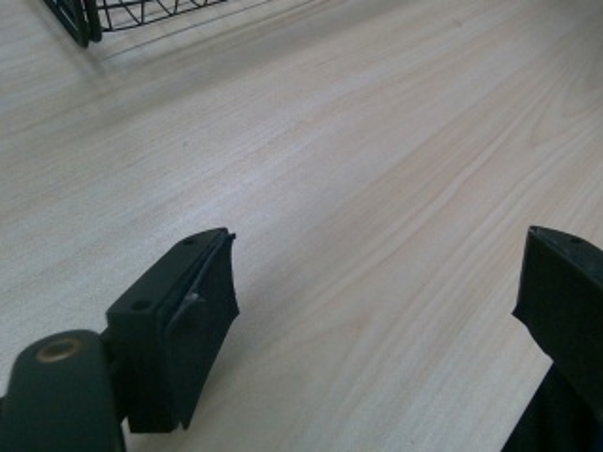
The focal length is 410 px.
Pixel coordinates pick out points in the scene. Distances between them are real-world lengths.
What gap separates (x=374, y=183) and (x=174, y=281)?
0.112 metres

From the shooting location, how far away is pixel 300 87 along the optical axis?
177mm

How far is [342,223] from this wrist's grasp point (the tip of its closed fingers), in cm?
4.8

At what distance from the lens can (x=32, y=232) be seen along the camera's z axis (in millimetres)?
129

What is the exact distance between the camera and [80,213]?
0.134 metres

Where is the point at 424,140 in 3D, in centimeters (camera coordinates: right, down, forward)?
(5.8, -4.0, 18.7)

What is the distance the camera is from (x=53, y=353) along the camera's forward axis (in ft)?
0.209

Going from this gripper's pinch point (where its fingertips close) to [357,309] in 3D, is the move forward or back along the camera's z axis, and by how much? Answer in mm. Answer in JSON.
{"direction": "forward", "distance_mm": 36}

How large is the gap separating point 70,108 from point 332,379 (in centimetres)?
12.9

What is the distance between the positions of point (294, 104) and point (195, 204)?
0.062m

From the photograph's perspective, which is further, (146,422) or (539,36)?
(539,36)

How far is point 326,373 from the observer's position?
136mm

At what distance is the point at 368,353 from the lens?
0.143 meters

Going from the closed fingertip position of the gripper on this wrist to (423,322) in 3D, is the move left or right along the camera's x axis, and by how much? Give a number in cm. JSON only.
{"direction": "right", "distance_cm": 2.6}

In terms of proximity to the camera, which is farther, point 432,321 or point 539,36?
point 539,36

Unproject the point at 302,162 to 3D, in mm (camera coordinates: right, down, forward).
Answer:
(1, -25, 164)

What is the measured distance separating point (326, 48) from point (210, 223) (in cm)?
10.4

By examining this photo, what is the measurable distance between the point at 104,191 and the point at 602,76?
0.301 m

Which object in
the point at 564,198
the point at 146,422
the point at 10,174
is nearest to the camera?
the point at 146,422

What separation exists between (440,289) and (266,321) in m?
0.071

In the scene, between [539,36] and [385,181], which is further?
[539,36]

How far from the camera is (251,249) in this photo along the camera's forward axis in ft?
0.476

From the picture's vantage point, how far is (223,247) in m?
0.094

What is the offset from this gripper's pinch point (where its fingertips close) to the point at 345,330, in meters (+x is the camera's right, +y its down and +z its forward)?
(-0.004, 0.031, 0.032)

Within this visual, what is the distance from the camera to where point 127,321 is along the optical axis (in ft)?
0.218

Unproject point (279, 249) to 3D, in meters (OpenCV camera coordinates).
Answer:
(-0.007, 0.008, 0.148)

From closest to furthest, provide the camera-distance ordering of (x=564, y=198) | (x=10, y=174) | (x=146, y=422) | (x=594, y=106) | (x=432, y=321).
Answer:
(x=146, y=422) → (x=10, y=174) → (x=432, y=321) → (x=564, y=198) → (x=594, y=106)
